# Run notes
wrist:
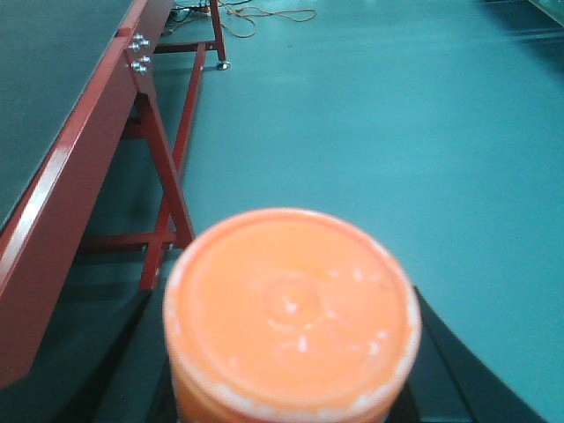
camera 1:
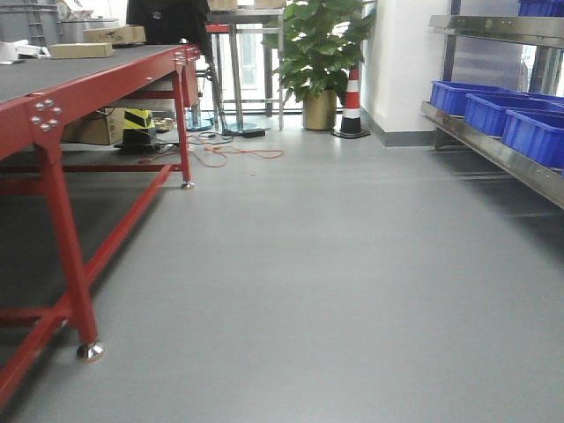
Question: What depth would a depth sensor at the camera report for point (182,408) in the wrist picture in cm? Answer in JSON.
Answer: {"estimate_cm": 8.7}

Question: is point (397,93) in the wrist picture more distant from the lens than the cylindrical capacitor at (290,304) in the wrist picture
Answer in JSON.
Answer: {"estimate": true}

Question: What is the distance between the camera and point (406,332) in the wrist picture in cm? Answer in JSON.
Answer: {"estimate_cm": 8.5}

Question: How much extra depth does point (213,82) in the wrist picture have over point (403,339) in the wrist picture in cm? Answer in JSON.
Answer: {"estimate_cm": 222.8}

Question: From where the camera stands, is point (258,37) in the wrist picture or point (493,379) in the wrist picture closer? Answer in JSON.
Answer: {"estimate": "point (493,379) in the wrist picture"}

